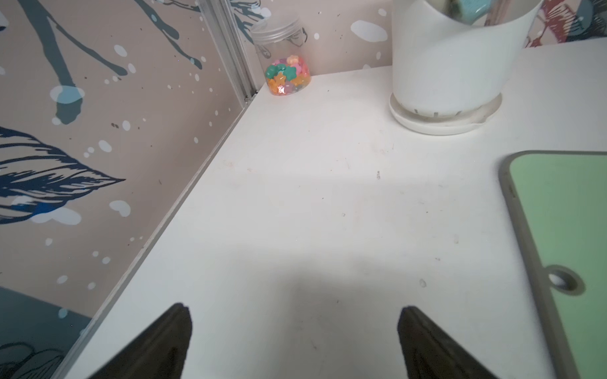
> Give a pixel on a white utensil holder, and its distance along the optical axis in millimeters.
(450,62), 208mm
> For the spot at (239,330) and the spot at (163,216), whose distance to the camera is larger?
spot at (163,216)
> What is the distance between the camera and the spot at (175,339)? Use millimeters. Number only.
82
> ok so the spot at (137,176) and the candy jar, which one is further away from the camera in this shot
candy jar
